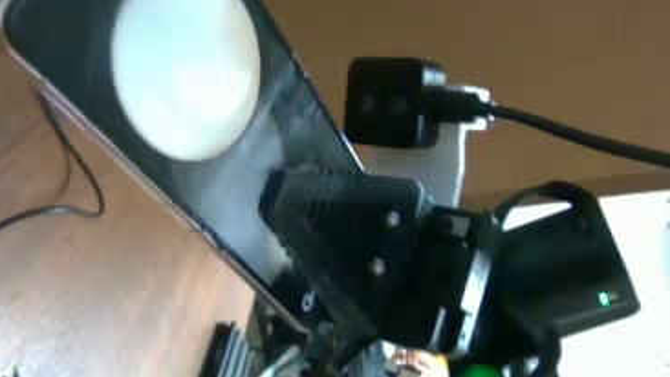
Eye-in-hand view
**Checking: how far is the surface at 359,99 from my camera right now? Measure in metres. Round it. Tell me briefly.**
Looks like 0.29m.

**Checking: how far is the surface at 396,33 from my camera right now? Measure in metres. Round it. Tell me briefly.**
Looks like 0.85m.

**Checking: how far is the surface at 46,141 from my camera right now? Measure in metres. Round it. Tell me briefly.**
Looks like 0.48m.

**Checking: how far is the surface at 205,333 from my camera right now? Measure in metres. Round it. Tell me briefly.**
Looks like 0.67m.

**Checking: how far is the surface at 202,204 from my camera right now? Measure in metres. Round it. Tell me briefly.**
Looks like 0.18m.

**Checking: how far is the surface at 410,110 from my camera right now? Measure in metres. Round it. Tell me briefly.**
Looks like 0.28m.

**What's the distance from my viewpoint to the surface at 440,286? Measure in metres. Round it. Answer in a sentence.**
The camera is 0.25m from the surface at 440,286.

